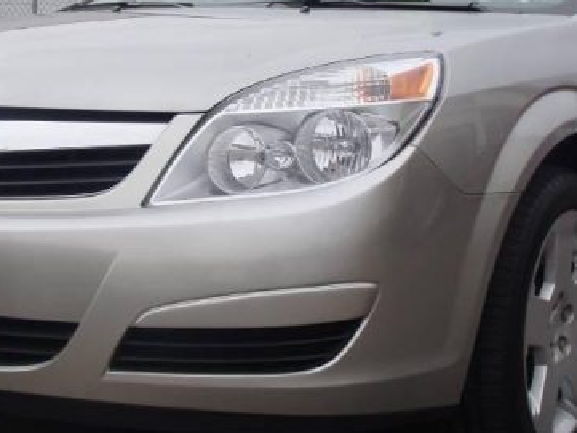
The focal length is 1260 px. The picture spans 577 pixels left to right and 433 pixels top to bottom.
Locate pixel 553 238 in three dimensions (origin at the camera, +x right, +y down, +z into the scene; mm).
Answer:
(621, 51, 2975)

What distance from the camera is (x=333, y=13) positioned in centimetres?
329

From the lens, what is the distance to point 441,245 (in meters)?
2.60

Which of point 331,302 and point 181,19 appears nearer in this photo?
point 331,302

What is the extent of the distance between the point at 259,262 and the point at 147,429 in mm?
419

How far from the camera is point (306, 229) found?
242 cm

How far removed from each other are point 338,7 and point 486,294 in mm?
1044

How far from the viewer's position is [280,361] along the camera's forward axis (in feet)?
8.21

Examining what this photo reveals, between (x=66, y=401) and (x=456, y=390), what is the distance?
818 millimetres

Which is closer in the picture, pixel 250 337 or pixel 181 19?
pixel 250 337

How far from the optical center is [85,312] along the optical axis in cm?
248

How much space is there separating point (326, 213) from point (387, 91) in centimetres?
33

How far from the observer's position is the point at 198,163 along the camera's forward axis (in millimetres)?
2503

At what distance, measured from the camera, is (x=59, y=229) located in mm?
2479

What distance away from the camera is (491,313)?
9.10 feet

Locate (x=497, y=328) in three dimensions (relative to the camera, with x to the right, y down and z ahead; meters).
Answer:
(0.45, 0.24, 2.77)

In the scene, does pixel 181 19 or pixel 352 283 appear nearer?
pixel 352 283

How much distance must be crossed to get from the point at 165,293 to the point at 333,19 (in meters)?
1.00

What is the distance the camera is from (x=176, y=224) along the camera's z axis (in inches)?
96.0

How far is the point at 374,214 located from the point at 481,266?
0.36m

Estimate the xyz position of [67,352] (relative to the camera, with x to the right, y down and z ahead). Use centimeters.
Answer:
(-44, 27, 251)
